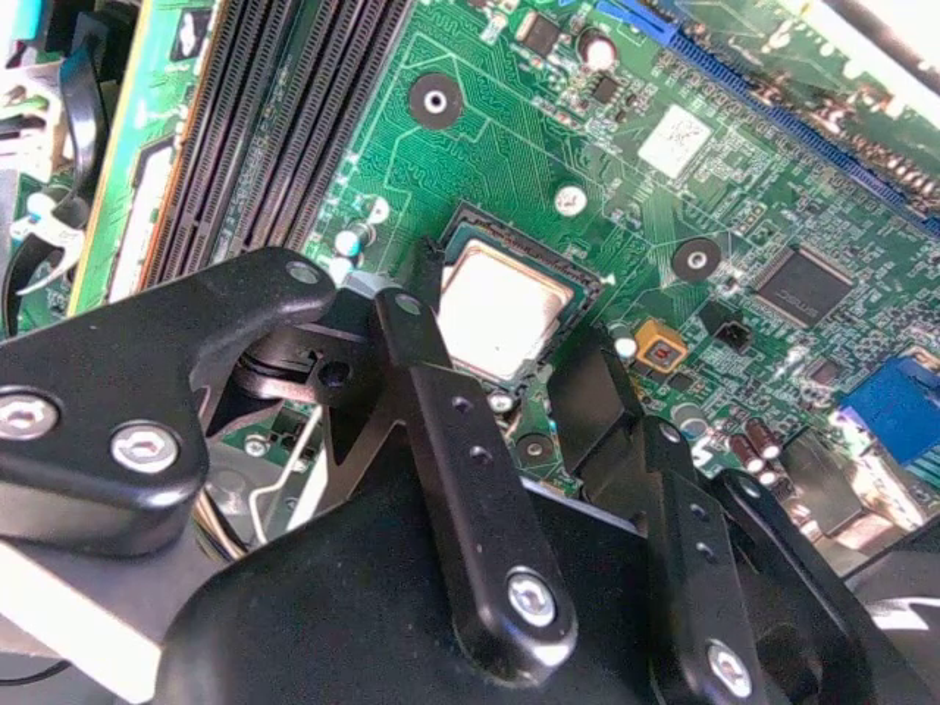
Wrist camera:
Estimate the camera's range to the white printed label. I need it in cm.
~13.0 cm
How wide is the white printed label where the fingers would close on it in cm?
~1.1 cm
